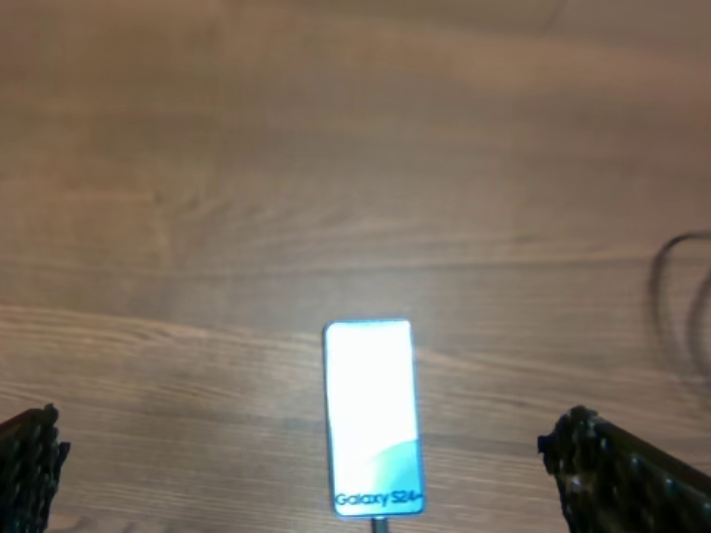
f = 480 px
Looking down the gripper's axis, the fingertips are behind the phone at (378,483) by 0.204 m.
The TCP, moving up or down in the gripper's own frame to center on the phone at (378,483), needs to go 0.258 m down.
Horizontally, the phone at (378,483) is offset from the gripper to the right.
